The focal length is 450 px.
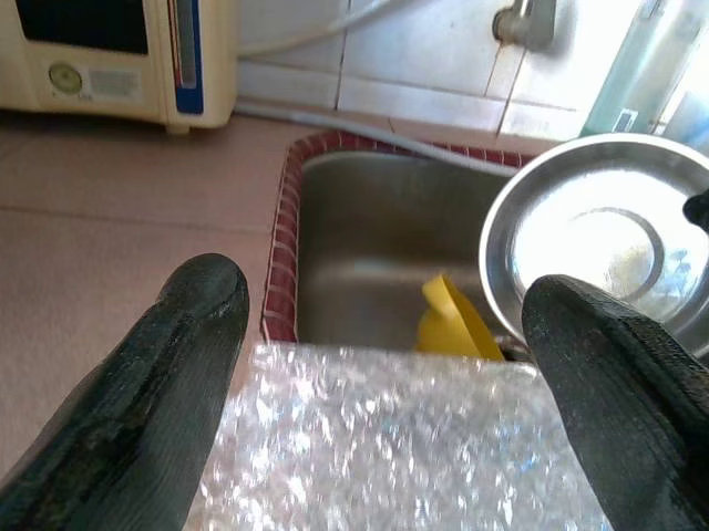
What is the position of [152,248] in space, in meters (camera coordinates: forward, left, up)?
(0.236, 0.109, 0.010)

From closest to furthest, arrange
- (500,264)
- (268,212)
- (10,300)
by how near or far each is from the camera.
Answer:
(10,300) → (268,212) → (500,264)

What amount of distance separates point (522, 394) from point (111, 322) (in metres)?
0.165

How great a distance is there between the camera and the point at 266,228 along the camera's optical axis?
0.271m

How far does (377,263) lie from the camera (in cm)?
47.6

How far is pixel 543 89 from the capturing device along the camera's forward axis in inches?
19.49

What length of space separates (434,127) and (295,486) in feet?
1.441

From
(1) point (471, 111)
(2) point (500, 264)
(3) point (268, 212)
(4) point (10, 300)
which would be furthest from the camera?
(1) point (471, 111)

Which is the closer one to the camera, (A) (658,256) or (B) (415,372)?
(B) (415,372)

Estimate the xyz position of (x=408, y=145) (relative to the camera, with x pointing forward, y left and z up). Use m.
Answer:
(0.424, -0.048, 0.115)

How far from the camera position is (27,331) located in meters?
0.179

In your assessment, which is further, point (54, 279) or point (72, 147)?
point (72, 147)

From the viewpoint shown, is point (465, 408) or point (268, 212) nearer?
point (465, 408)

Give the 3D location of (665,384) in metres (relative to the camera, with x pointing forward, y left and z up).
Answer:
(0.062, -0.043, -0.016)

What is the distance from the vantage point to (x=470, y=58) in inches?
18.37

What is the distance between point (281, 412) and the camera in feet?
0.396

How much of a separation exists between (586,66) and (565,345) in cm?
51.0

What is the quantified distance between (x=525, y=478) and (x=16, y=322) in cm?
19.8

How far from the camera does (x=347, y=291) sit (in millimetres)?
449

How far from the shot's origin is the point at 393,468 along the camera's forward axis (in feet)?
0.386

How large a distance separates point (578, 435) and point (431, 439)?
0.161 feet

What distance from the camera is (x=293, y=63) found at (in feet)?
1.468

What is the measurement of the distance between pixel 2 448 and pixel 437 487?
0.443ft
